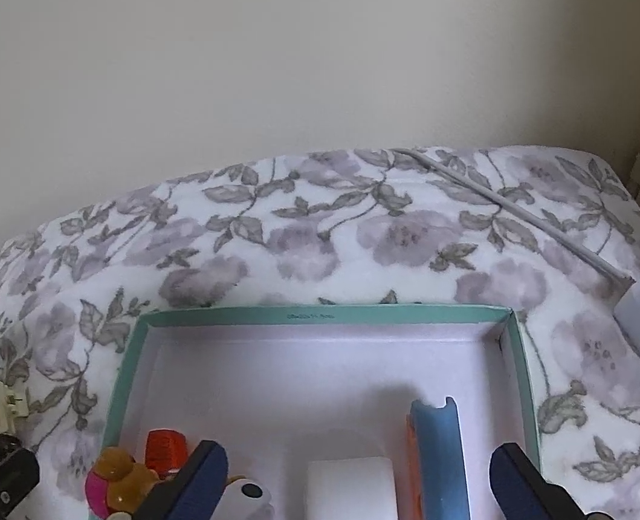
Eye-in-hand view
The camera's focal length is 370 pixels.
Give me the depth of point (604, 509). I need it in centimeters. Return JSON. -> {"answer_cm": 12.3}
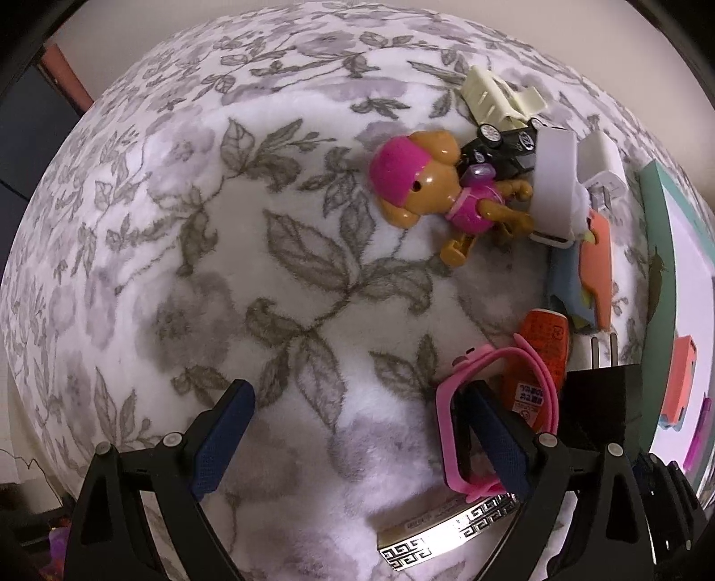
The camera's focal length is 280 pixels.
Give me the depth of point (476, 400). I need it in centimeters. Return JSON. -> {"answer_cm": 9.7}
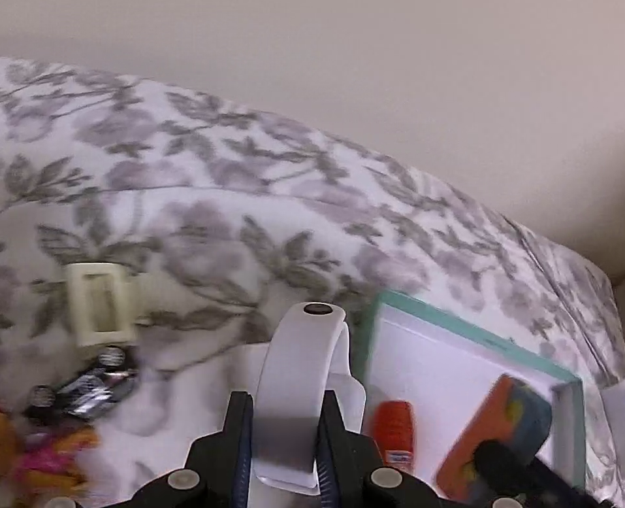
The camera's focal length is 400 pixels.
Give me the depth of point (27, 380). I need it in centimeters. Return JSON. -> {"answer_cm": 18.2}
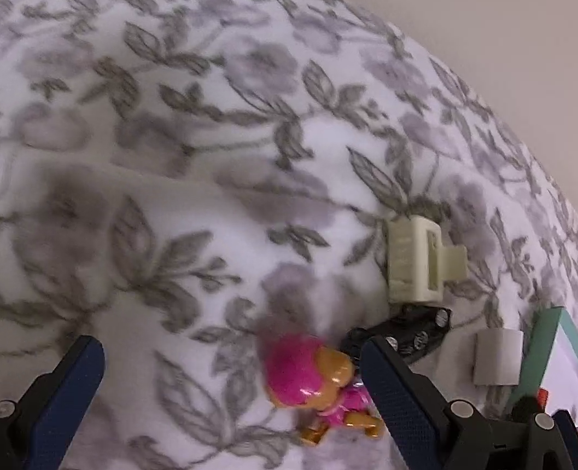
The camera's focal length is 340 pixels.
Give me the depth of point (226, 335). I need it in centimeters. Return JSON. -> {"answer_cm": 17.3}
